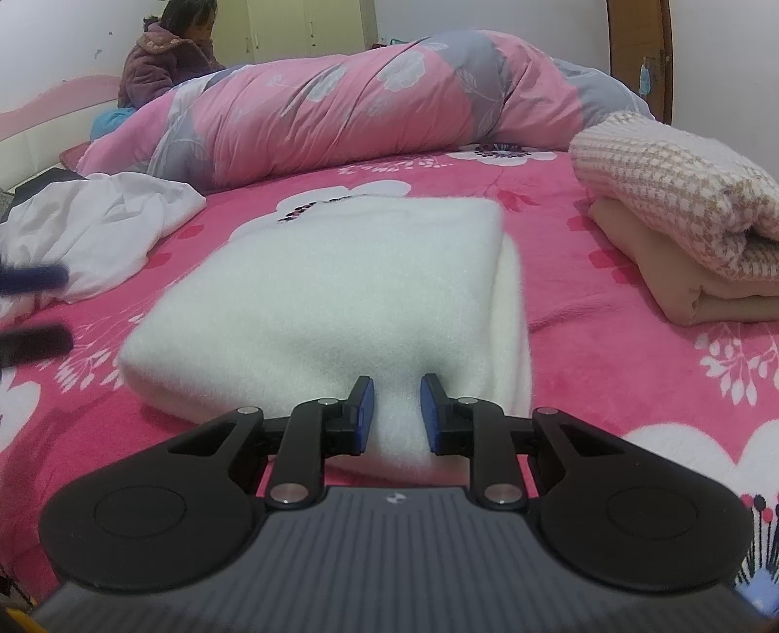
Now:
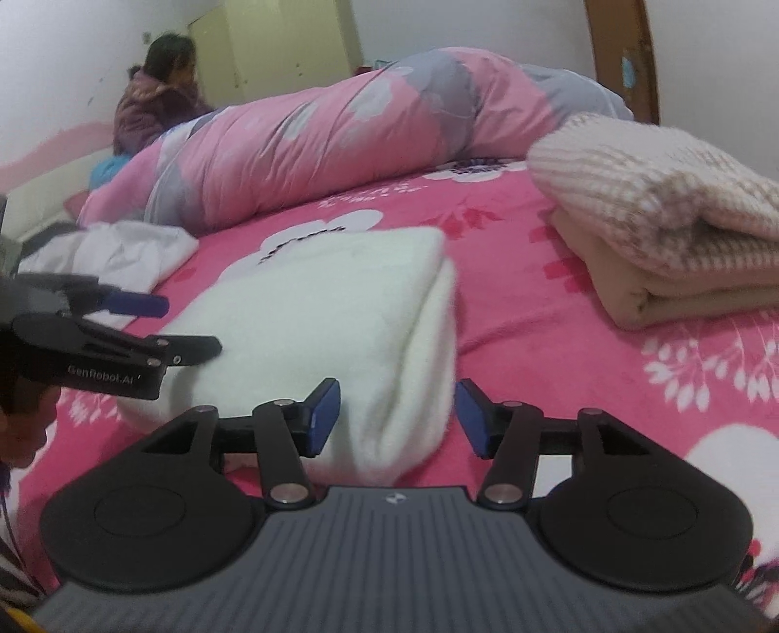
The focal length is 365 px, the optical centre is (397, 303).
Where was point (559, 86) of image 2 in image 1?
[588, 83]
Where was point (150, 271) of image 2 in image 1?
[152, 225]
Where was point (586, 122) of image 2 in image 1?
[630, 120]
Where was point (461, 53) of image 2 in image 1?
[497, 37]
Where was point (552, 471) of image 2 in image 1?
hidden
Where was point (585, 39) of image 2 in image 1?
[605, 42]
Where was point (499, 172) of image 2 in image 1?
[523, 159]
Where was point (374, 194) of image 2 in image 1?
[398, 166]
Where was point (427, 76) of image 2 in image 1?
[462, 54]
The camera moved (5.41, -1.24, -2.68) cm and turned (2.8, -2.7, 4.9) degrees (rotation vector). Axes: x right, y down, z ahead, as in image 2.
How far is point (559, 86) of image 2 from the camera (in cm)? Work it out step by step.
Same point in image 1: (588, 83)
Lens distortion: too large to triangulate
Depth by eye: about 67.0 cm
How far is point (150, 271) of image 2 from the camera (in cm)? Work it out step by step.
Same point in image 1: (152, 225)
Lens distortion: too large to triangulate
Depth by eye: about 53.3 cm
